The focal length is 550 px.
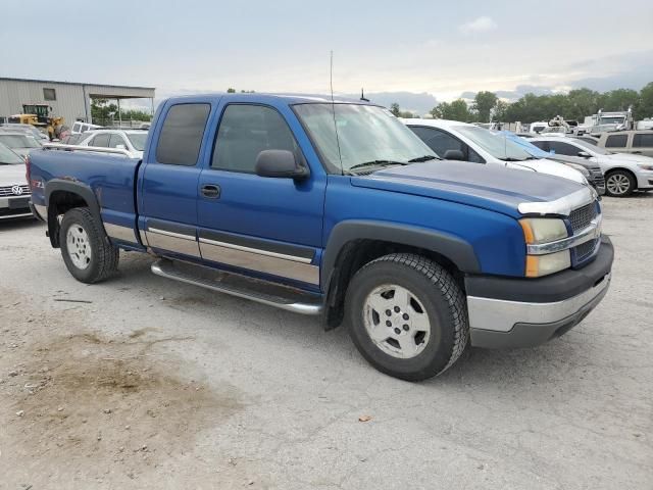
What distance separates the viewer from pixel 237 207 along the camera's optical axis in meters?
4.17

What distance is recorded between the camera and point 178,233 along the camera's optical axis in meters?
4.63

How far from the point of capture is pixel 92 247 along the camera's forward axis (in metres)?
5.54

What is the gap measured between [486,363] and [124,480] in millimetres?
2469

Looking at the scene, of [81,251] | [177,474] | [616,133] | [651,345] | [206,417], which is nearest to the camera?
[177,474]

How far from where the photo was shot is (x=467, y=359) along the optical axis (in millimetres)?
3965

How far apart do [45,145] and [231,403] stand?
4482mm

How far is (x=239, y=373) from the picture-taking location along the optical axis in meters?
3.79

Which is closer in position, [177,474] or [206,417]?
[177,474]

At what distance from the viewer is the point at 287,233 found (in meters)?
3.93

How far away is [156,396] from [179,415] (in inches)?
12.1

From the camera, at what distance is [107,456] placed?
2.85m

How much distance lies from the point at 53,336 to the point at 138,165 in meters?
1.62

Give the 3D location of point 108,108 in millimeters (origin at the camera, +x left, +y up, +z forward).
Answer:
(30089, 18815, 75875)

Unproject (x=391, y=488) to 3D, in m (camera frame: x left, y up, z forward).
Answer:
(-0.31, -1.15, 2.60)

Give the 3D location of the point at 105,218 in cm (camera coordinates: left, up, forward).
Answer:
(214, 25, 531)

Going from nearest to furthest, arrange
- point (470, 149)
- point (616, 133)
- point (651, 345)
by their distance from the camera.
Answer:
point (651, 345)
point (470, 149)
point (616, 133)

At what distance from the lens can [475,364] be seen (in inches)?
153

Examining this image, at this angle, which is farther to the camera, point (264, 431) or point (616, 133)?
point (616, 133)

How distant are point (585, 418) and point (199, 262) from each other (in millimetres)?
3123

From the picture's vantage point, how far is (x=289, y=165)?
363 cm

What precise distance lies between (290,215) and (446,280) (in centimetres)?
120

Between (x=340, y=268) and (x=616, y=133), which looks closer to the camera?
(x=340, y=268)
